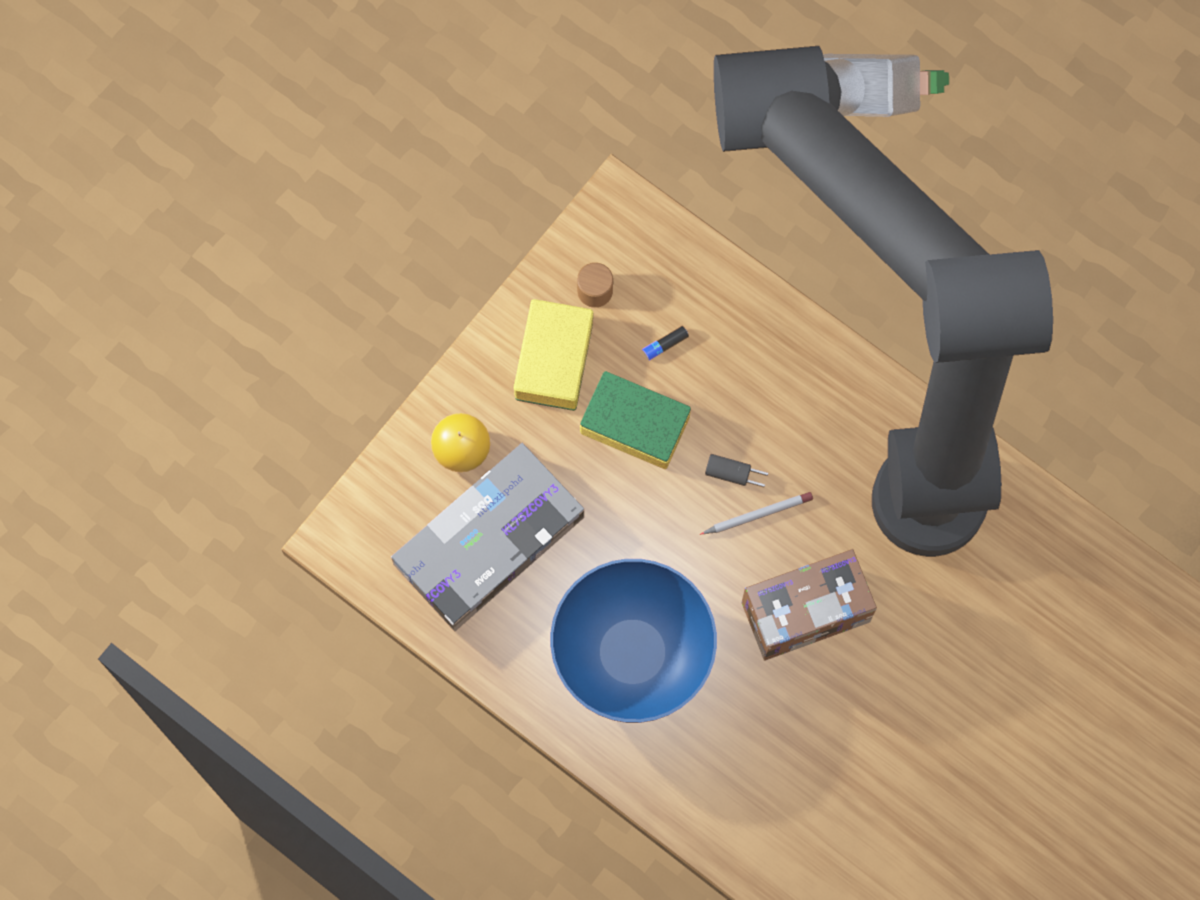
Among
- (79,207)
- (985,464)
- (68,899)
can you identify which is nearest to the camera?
(985,464)

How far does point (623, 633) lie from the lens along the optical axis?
2.79 m

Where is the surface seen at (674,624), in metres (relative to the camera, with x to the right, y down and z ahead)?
(0.076, 0.178, 2.781)

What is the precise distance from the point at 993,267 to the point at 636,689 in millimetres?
652

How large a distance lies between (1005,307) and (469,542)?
2.244 feet

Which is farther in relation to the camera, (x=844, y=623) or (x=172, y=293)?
(x=172, y=293)

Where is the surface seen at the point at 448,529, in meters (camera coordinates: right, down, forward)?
(-0.154, 0.081, 2.778)

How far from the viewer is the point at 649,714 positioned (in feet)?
8.96

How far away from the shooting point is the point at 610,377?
9.267 ft

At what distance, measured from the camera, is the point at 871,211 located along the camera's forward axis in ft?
7.97

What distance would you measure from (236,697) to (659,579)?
1.02 m

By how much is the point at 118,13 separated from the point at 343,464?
0.74m

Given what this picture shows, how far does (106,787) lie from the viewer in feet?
11.72

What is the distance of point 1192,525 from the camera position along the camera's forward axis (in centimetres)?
367.4

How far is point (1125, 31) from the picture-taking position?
152.26 inches

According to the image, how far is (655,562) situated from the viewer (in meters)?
2.74

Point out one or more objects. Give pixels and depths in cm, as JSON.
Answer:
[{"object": "battery", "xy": [665, 343], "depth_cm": 285.8}, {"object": "box", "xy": [488, 537], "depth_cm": 277.6}]
